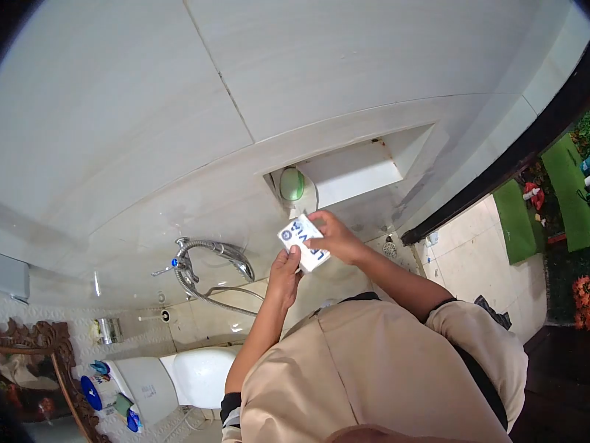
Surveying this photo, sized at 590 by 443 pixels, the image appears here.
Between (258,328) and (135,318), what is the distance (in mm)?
1386

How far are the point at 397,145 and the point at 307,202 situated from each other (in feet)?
0.93

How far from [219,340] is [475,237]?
198.0 centimetres

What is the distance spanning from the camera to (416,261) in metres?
1.30

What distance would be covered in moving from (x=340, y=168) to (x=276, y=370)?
0.47m

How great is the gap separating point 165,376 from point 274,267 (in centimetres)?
119.3

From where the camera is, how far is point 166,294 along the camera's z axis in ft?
4.84

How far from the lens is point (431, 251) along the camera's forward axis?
1.24m

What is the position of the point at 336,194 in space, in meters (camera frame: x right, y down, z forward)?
(0.099, -0.065, 0.540)

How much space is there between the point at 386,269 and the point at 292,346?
204mm

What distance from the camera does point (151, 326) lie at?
1.33 metres

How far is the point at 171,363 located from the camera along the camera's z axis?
3.147 feet

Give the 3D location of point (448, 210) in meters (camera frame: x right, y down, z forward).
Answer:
(0.618, -0.047, 0.762)

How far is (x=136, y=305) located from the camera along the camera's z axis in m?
1.17

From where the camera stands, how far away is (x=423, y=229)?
1.05m

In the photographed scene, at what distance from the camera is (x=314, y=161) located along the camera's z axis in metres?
0.57

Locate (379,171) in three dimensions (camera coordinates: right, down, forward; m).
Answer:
(0.215, -0.129, 0.540)

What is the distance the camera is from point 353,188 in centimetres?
53.8
